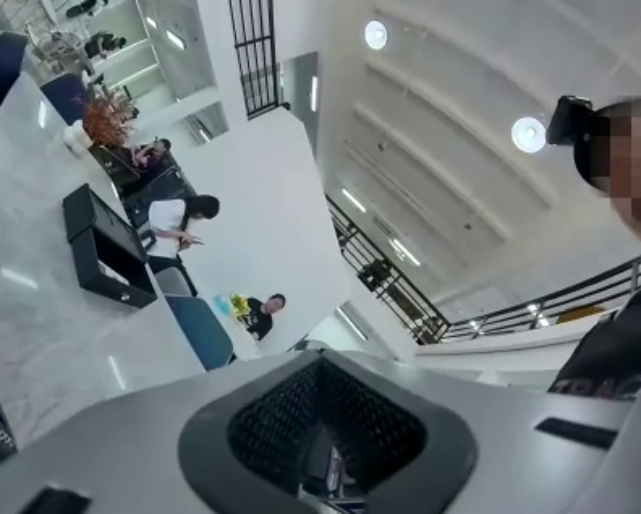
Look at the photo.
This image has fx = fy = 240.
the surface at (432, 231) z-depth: 5.99 metres
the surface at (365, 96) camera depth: 5.21 metres
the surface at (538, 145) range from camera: 2.71 metres
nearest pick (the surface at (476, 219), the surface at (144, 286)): the surface at (144, 286)
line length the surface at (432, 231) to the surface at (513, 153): 2.79 metres
